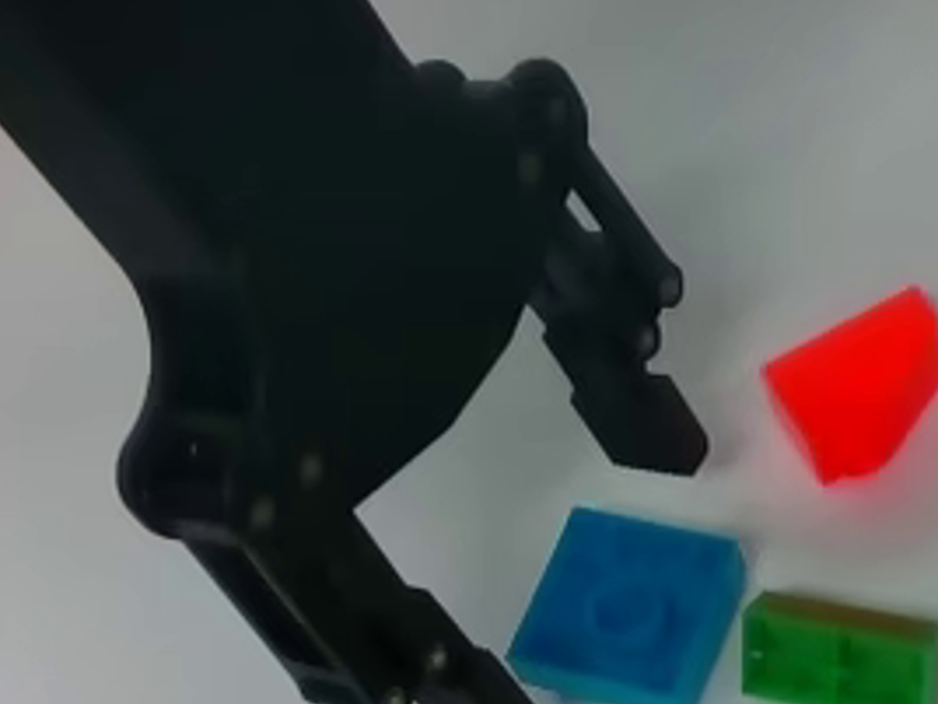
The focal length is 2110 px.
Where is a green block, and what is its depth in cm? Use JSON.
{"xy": [824, 656], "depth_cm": 34.4}
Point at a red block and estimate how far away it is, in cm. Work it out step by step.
Location: (855, 387)
Edges: (841, 328), (901, 443)
Apparent size = sqrt((901 - 841)**2 + (443 - 328)**2) = 130 px
True size ~ 2.3 cm
Depth = focal length * true size / apparent size = 2110 * 2.3 / 130 = 37.3 cm
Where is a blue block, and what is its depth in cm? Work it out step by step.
Location: (638, 597)
Edges: (544, 579), (721, 645)
Apparent size = sqrt((721 - 544)**2 + (645 - 579)**2) = 189 px
True size ~ 3.4 cm
Depth = focal length * true size / apparent size = 2110 * 3.4 / 189 = 38.0 cm
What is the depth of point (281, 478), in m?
0.26
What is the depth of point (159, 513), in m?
0.27
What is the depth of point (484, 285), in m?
0.28
